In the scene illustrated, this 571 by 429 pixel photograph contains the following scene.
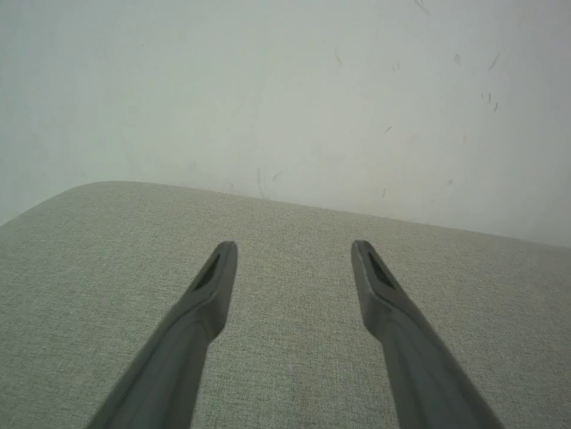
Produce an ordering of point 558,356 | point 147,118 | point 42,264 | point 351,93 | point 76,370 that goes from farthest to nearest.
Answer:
point 147,118 > point 351,93 > point 42,264 > point 558,356 > point 76,370

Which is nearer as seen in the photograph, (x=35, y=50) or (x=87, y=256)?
(x=87, y=256)

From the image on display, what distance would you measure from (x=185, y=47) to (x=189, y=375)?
1.897ft

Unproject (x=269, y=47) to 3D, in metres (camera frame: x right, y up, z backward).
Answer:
(-0.027, 0.287, -0.497)

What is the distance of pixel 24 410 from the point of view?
0.19m

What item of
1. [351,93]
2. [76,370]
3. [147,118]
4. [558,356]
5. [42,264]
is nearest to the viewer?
[76,370]

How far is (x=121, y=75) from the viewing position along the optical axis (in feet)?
1.82

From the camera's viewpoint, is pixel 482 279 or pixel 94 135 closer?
pixel 482 279

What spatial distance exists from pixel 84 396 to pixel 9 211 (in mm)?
811

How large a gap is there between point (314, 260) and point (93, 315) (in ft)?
0.68

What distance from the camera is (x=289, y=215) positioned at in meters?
0.43

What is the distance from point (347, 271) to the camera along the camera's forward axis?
314 millimetres

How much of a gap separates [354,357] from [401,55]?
0.47m

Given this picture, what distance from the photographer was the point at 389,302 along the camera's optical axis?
7.5 cm

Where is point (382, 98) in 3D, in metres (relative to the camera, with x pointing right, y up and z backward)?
(0.175, 0.208, -0.510)

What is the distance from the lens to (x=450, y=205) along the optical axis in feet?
1.94

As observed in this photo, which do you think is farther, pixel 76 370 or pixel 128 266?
pixel 128 266

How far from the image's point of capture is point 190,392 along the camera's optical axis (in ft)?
0.22

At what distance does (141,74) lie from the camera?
0.55 meters

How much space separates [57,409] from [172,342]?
0.641ft

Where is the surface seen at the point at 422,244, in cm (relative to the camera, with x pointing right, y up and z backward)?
(18.7, -4.2, -38.8)

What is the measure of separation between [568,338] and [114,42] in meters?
0.77

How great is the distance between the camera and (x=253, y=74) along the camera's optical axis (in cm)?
52.2
